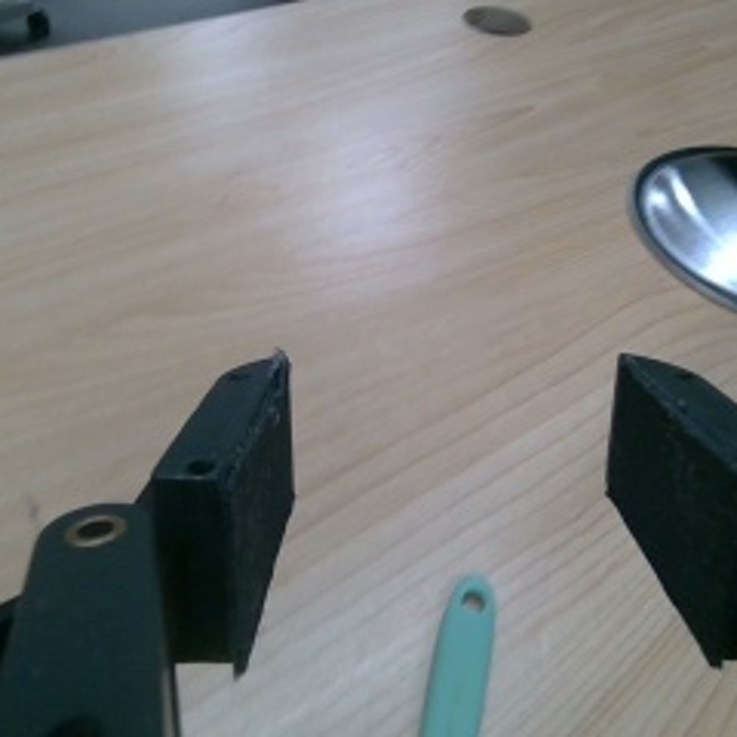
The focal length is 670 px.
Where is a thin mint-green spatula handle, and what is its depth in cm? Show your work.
Location: (462, 652)
Endpoints: (433, 653), (488, 663)
Apparent span = sqrt((488 - 433)^2 + (663 - 653)^2) = 56 px
Physical span: about 1.5 cm
Depth = focal length * physical span / apparent span = 670 * 1.5 / 56 = 17.9 cm
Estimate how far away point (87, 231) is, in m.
0.29
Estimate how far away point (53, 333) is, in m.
0.26
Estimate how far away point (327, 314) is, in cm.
27.3
